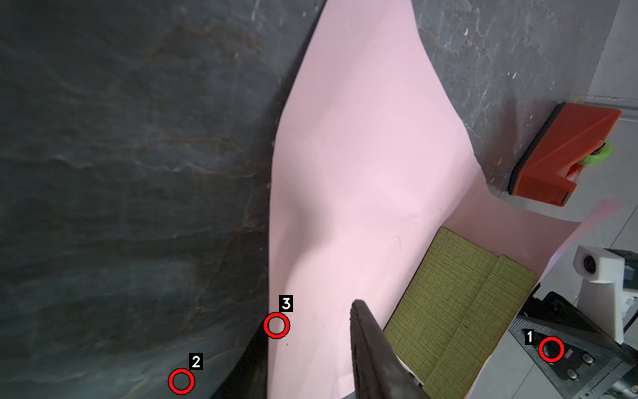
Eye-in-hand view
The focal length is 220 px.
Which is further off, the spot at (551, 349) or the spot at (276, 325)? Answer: the spot at (551, 349)
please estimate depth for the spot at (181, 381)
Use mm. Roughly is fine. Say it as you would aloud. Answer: ninety-one millimetres
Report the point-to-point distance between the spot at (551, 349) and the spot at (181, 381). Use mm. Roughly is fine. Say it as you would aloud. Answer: three hundred thirty-six millimetres
